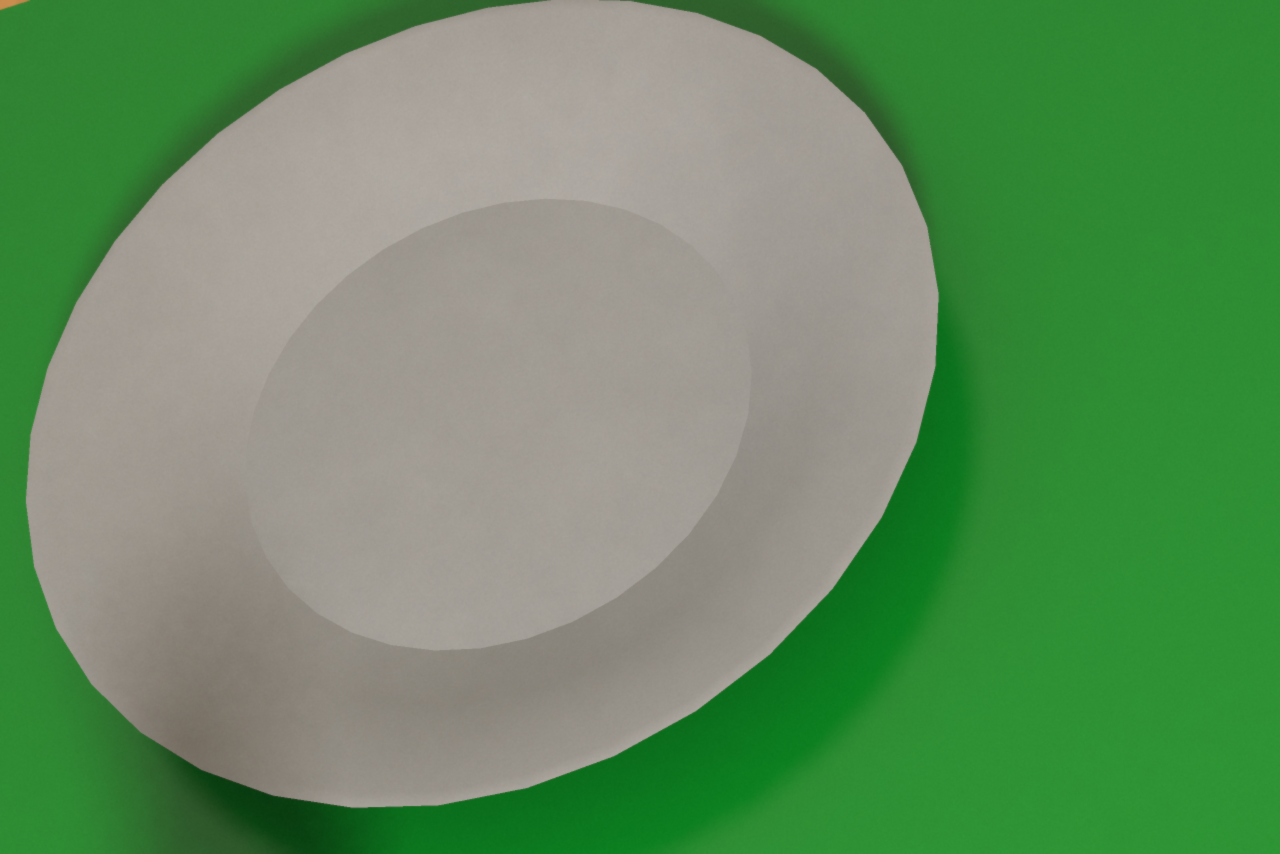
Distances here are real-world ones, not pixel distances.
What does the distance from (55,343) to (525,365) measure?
12.5 centimetres

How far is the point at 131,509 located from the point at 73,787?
0.204ft

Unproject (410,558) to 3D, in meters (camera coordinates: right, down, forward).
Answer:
(-0.049, 0.028, 0.571)

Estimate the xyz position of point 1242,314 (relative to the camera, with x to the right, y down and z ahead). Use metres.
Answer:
(0.124, -0.023, 0.550)

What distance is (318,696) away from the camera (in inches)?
21.62

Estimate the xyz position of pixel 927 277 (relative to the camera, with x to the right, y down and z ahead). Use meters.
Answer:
(0.059, -0.031, 0.549)

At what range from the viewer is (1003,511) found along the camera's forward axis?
54.1 centimetres

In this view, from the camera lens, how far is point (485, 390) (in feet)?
1.934

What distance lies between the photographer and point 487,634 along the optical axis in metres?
0.555

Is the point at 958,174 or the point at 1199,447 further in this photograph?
the point at 958,174

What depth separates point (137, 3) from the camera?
0.695m

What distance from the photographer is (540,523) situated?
0.566m

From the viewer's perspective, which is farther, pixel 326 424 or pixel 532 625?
pixel 326 424

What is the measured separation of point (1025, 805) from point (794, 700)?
0.172 ft

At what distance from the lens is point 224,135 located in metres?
0.628

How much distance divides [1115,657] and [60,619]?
0.722 feet

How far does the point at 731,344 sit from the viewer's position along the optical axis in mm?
577

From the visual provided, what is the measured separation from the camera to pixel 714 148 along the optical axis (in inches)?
23.54

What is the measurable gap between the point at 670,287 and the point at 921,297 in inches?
2.63

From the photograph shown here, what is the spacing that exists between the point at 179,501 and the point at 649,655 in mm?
123
